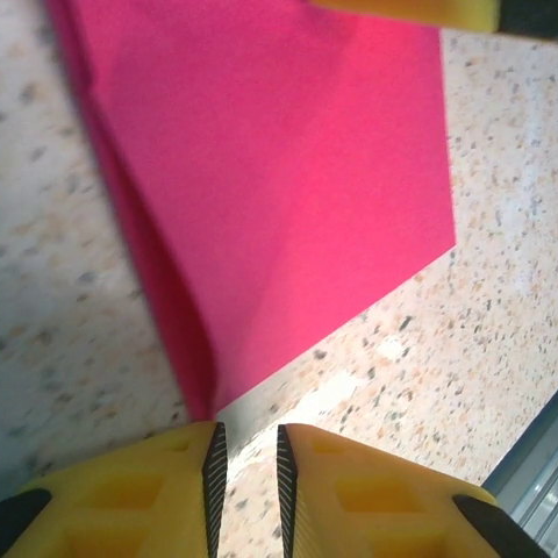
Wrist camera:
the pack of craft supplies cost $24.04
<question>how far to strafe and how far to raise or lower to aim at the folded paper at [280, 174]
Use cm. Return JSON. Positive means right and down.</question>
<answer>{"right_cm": 0.6, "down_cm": -5.0}</answer>
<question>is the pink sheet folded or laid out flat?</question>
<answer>folded over</answer>
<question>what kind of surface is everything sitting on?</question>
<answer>a pale speckled surface</answer>
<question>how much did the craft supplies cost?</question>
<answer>the craft supplies cost $24.04.</answer>
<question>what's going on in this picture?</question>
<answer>a gripper with yellow fingers is hovering near a folded pinkish-red sheet on a pale speckled surface.</answer>
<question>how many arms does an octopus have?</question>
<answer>an octopus has eight arms.</answer>
